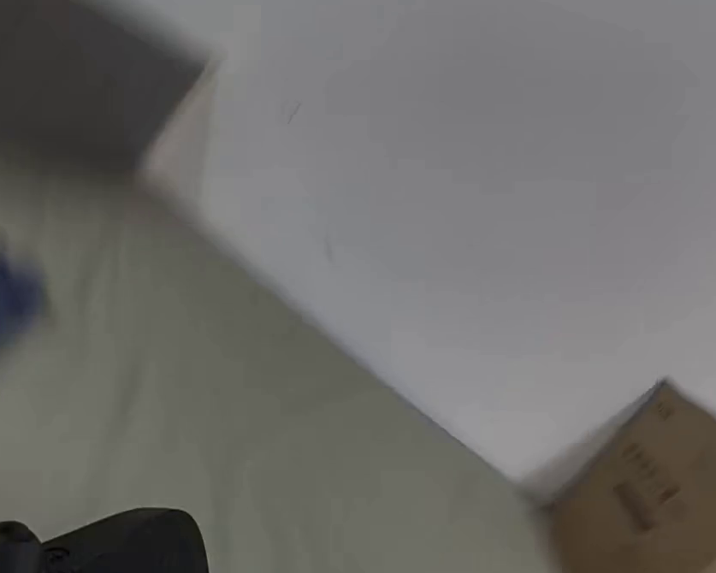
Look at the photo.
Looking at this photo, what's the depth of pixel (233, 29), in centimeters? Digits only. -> 128
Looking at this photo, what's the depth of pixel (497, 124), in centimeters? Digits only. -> 116
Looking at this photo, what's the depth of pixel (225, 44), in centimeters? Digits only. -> 129
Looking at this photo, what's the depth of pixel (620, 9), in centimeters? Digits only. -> 107
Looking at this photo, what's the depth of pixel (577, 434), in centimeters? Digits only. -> 118
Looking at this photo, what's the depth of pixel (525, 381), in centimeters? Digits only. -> 120
